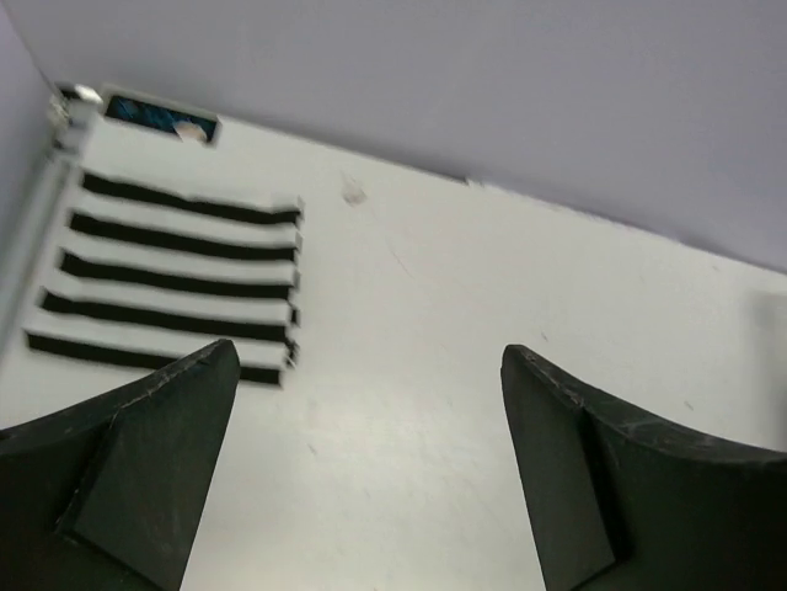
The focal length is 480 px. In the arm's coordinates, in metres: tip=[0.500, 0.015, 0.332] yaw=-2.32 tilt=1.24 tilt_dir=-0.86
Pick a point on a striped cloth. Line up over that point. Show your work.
Striped cloth: pixel (162, 273)
Going straight down, the gripper lands at: (273, 430)
Offset right in the picture ≈ -0.111 m
Offset up in the picture ≈ 0.131 m
Picture right, in the arm's axes = (cos(yaw), sin(yaw)) = (cos(-2.32), sin(-2.32)) = (-0.681, -0.732)
Picture up, in the arm's axes = (-sin(yaw), cos(yaw)) = (0.732, -0.681)
Move = offset right × picture right + offset up × picture up = -0.111 × (-0.681, -0.732) + 0.131 × (0.732, -0.681) = (0.171, -0.008) m
Target = tip + move = (0.500, 0.015) + (0.171, -0.008) = (0.671, 0.007) m
Length of the move = √(0.171² + (-0.008)²) = 0.171 m
Lined up before the move (within 0.02 m)? 0.171 ≥ 0.02, so no
